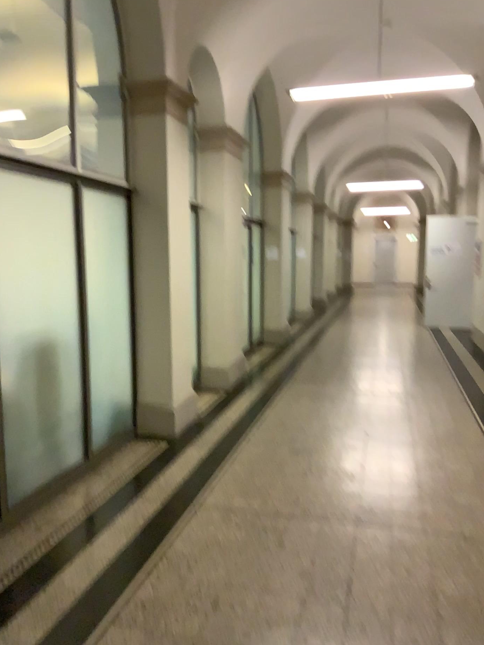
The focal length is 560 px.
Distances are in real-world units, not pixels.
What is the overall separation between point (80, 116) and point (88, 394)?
6.63ft

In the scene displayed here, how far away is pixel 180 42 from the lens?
4.82 metres

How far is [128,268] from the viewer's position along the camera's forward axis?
481 centimetres

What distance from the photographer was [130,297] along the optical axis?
191 inches

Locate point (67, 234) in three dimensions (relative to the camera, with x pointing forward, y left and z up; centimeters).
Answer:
(383, 120, 61)

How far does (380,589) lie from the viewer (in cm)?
279

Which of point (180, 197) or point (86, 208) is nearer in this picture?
point (86, 208)

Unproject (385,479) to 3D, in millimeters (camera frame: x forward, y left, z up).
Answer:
(4190, -1080, -1174)

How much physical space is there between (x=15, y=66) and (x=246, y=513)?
306cm

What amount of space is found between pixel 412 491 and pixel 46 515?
248 centimetres

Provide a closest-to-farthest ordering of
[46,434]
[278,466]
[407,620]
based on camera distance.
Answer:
[407,620] → [46,434] → [278,466]

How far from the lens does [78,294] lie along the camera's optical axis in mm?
3985

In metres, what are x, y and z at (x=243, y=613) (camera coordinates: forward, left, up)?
(2.60, -0.01, -1.35)

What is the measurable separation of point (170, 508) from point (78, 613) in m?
1.17

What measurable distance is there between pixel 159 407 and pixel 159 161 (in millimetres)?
2158

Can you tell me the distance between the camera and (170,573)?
2.93m

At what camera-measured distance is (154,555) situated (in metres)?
3.12

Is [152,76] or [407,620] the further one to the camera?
[152,76]

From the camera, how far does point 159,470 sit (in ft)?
14.4

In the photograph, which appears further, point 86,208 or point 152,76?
point 152,76

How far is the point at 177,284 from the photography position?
4976mm

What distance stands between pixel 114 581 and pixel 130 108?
12.1 feet

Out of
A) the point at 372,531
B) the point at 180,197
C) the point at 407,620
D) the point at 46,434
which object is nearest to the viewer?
the point at 407,620
